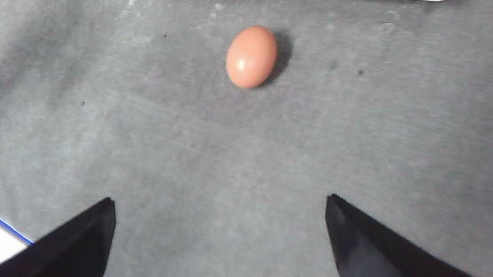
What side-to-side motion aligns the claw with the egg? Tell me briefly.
Roughly 0.027 m to the right.

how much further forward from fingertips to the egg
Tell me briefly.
About 0.235 m.

